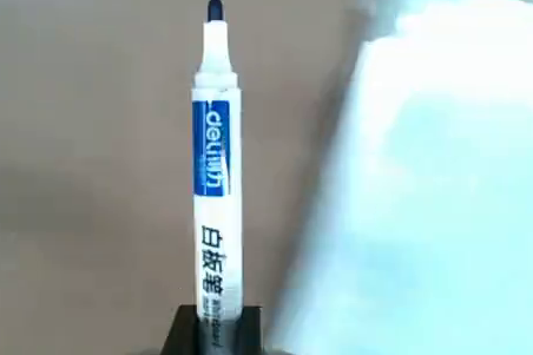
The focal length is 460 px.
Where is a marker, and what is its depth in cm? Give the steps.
Pixel: (216, 96)
Edge pixels: (193, 215), (241, 214)
Size in the image = √((241 − 193)² + (215 − 214)²) = 48 px
Actual size ≈ 1.4 cm
Depth = focal length × actual size ÷ size in the image = 460 × 1.4 ÷ 48 = 13.4 cm
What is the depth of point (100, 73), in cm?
23.8
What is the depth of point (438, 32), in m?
0.24
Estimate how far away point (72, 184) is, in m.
0.26
